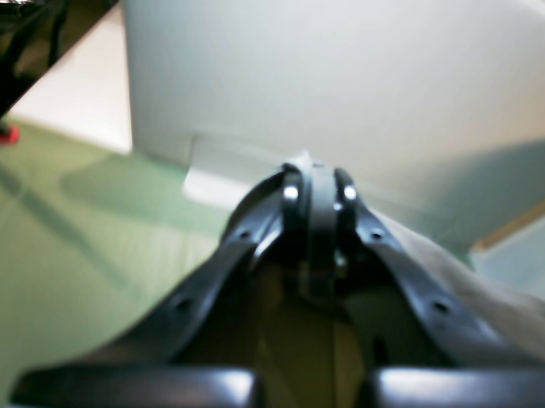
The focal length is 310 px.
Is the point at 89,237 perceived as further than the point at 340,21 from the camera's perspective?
Yes

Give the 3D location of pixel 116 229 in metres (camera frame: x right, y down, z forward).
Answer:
(-0.239, 0.040, 0.511)

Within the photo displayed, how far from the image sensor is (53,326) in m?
0.409

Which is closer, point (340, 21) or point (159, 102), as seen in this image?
point (340, 21)

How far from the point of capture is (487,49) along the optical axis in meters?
0.357

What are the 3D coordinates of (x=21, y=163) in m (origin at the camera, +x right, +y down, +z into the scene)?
(-0.401, -0.065, 0.547)

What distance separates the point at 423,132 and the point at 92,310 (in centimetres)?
53.4

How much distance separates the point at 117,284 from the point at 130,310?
43 mm

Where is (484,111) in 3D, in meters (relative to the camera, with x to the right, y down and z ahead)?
(0.312, -0.137, 0.419)

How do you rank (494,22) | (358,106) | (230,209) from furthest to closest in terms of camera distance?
(230,209) > (358,106) > (494,22)

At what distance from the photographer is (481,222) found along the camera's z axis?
0.605 meters

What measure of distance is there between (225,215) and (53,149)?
312mm

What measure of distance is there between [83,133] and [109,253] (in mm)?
267

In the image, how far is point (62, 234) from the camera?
19.10 inches

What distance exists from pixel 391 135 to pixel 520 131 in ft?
0.651

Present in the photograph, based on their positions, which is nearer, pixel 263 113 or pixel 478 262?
pixel 263 113

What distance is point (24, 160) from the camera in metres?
0.552

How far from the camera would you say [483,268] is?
2.224 feet

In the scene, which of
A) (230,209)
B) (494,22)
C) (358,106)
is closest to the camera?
(494,22)

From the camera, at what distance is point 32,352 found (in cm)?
38.6

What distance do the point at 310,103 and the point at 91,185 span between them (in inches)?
15.20

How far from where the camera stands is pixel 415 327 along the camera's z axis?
0.059 meters

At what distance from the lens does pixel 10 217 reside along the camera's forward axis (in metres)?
0.484
